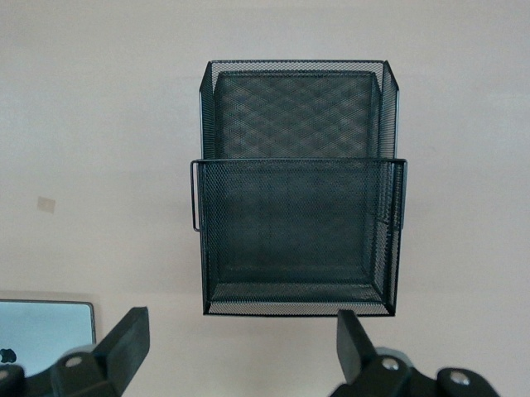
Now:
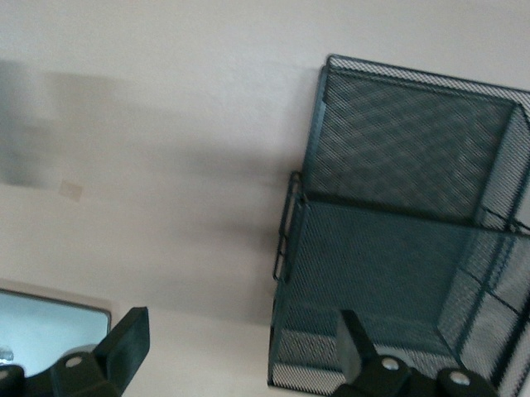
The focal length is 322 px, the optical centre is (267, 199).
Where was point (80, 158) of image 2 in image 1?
[50, 177]
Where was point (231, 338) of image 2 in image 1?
[195, 309]
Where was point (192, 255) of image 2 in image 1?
[150, 241]
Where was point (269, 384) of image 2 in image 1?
[205, 313]
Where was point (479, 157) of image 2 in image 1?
[358, 120]
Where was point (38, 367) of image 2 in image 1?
[38, 367]
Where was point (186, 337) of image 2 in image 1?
[158, 314]
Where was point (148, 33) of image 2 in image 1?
[87, 73]
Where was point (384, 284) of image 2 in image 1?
[310, 237]
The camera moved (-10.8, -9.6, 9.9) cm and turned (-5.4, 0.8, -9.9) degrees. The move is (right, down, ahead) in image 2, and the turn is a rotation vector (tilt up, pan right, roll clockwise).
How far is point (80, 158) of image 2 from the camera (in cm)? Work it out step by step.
In image 1: (50, 177)
Lens distortion: small
Corrected for the turn = (50, 177) rotated by (5.4, -0.8, 9.9) degrees = (50, 107)
Shift in y = 107 − 158 = -51 px
Pixels from centre = 107 − 199 = -92 px
Depth = (focal length × move down − pixels from centre × move ahead) / shift = (322 × (-9.6) − (-92) × 9.9) / (-51) = (-3091.2 − (-910.8)) / (-51) = -2180.4 / (-51) = 42.8 cm
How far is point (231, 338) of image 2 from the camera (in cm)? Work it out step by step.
In image 1: (195, 309)
Lens distortion: small
Corrected for the turn = (195, 309) rotated by (5.4, -0.8, 9.9) degrees = (177, 263)
Shift in y = 263 − 338 = -75 px
Pixels from centre = 263 − 199 = 64 px
Depth = (focal length × move down − pixels from centre × move ahead) / shift = (322 × (-9.6) − 64 × 9.9) / (-75) = (-3091.2 − 633.6) / (-75) = -3724.8 / (-75) = 49.7 cm
